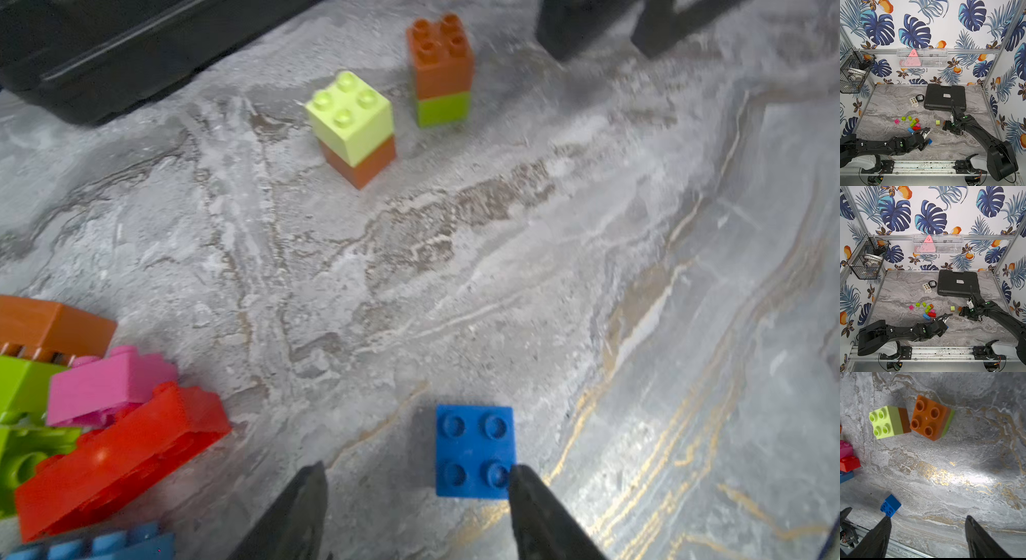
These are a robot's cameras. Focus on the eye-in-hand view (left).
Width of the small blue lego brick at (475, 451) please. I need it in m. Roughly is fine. 0.03 m wide.
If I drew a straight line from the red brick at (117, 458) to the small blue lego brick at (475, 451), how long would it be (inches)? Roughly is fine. I get 5 in.
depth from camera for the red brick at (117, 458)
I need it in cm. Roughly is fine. It's 13 cm away.
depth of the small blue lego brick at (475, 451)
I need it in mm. 133 mm.
